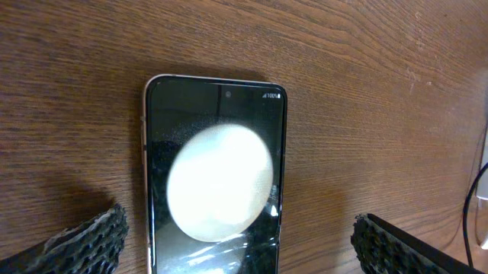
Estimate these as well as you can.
Q1. What move in the plane perpendicular to the gripper's axis makes the tool tip face the phone at (214, 118) head-on?
A1. 1.2cm left, 3.1cm up

Q2. Can you tell how far the phone at (214, 118) is from the camera?
A2. About 11.0cm

